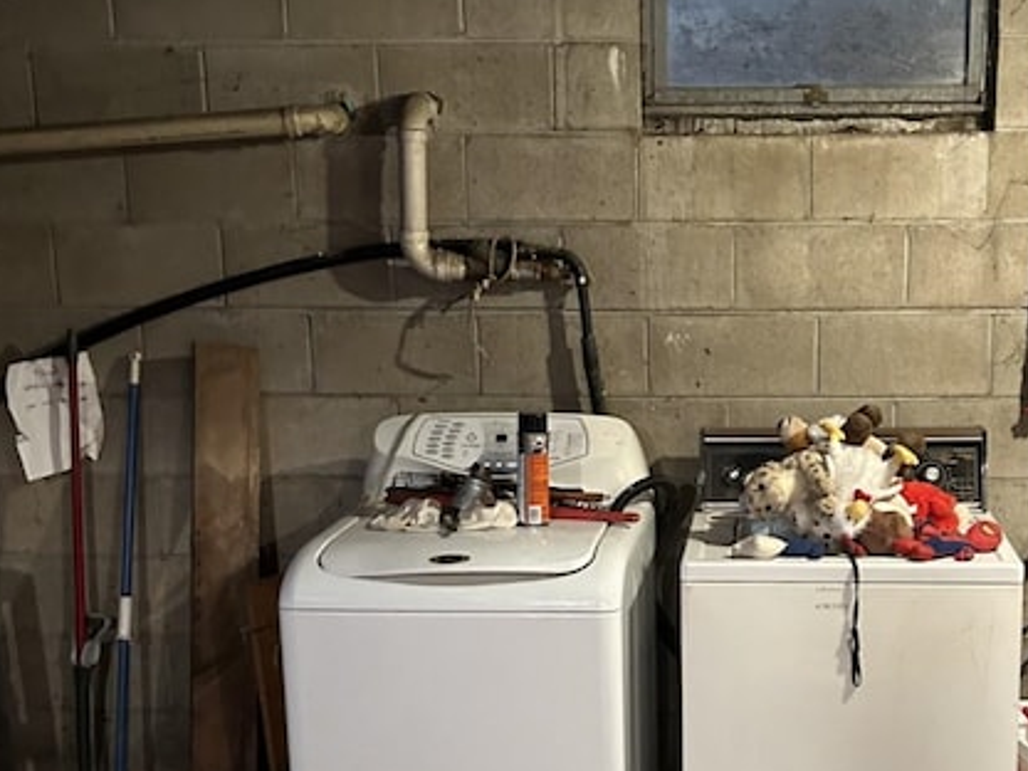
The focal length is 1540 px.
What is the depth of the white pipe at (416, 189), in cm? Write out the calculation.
Endpoints: (409, 94), (443, 283)
Actual size ≈ 39.2 cm
Size in the image = √((443 − 409)² + (283 − 94)²) = 192 px
Depth = focal length × actual size / size in the image = 1540 × 39.2 / 192 = 314.4 cm
